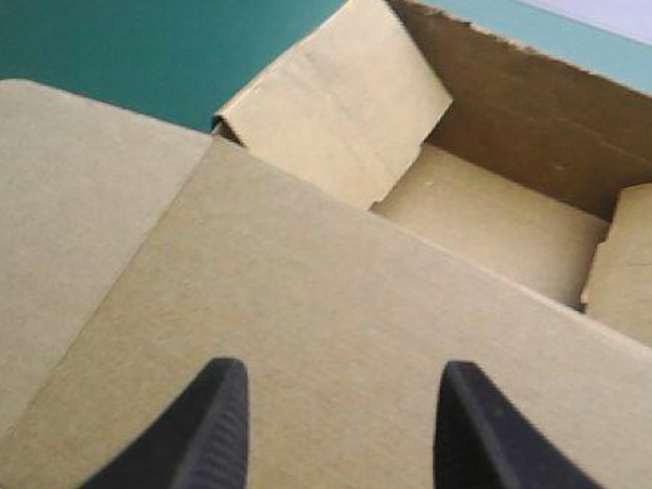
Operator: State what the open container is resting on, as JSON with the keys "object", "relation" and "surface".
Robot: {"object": "cardboard box", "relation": "on", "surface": "green surface"}
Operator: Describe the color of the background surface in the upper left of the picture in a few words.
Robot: Dark teal green
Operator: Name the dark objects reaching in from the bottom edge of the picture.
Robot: They are the two black, ridged fingers of the gripper.
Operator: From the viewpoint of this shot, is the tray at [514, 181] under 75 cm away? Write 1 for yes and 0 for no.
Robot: 1
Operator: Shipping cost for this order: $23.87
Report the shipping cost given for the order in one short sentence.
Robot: The shipping cost is $23.87.
